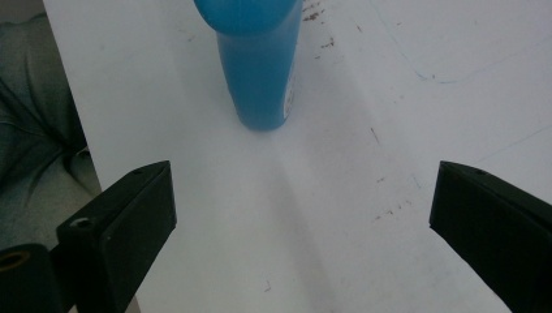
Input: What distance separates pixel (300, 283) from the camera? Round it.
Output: 23cm
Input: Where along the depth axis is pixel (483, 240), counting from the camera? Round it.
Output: 8cm
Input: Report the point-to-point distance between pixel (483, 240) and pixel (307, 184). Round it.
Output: 17cm
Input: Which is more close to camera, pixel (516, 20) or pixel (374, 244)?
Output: Pixel (374, 244)
